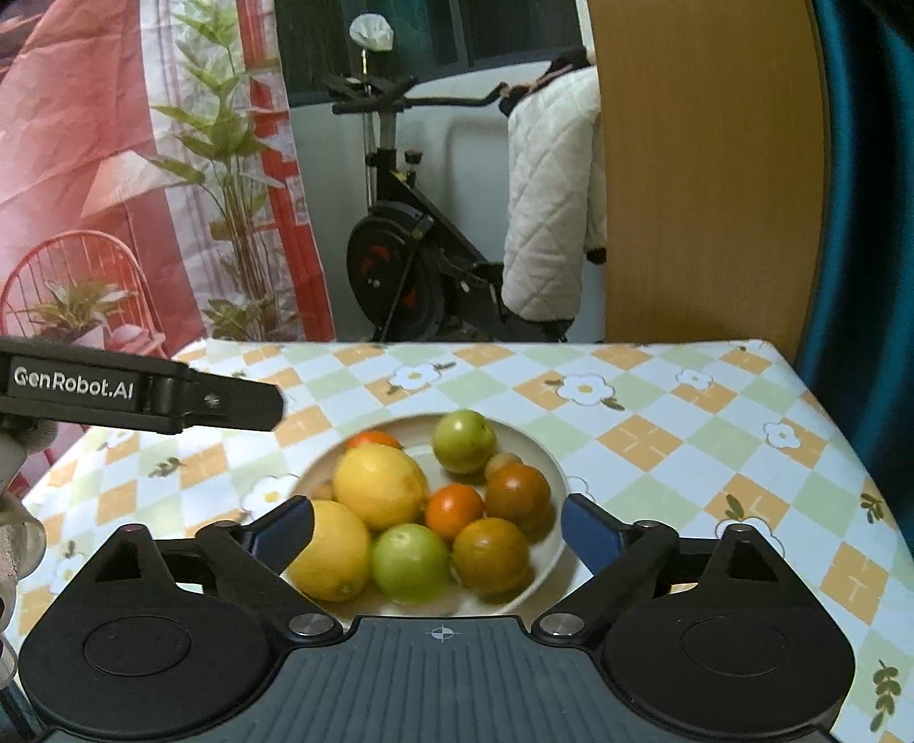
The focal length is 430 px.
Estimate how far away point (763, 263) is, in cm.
40.5
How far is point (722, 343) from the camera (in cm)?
45.5
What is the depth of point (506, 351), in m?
0.490
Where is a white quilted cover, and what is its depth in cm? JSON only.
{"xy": [557, 199], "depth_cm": 67.9}
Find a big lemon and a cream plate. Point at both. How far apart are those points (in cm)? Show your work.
Big lemon: pixel (379, 480), depth ≈ 25.8 cm
Cream plate: pixel (414, 432), depth ≈ 35.1 cm
Offset in the image plane ≈ 2.8 cm
Depth offset = 35.1 − 25.8 = 9.3 cm
Distance = √(offset in the image plane² + depth offset²) = √(2.8² + 9.3²) = 9.7 cm
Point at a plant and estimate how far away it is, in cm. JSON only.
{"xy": [217, 135], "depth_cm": 81.4}
